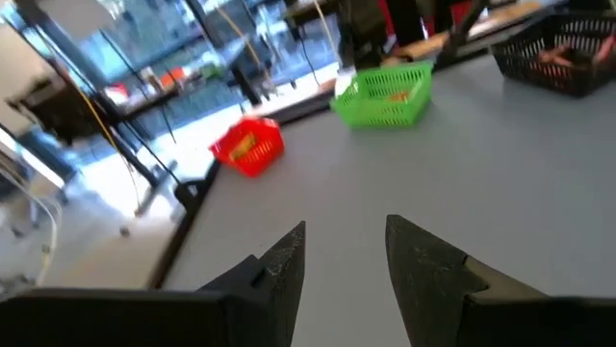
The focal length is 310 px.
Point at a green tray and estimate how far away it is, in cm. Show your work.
Pixel: (364, 106)
Edges: (337, 96), (429, 93)
Span in the image = √((429 − 337)² + (96 − 93)²) = 92 px
Physical span ≈ 15.7 cm
Distance = focal length × physical span / span in the image = 310 × 15.7 / 92 = 52.9 cm
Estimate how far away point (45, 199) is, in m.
3.62
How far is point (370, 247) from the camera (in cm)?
36.3
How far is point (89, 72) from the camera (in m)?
3.22
